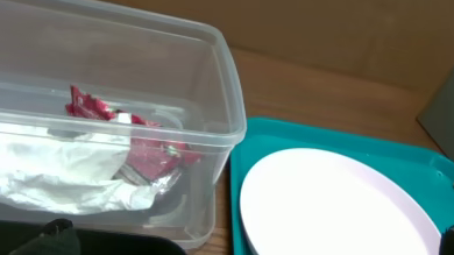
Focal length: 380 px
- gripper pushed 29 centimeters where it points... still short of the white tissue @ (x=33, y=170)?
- no
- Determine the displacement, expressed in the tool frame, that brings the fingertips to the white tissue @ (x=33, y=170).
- left: 14.9 centimeters; down: 7.4 centimeters; forward: 13.3 centimeters
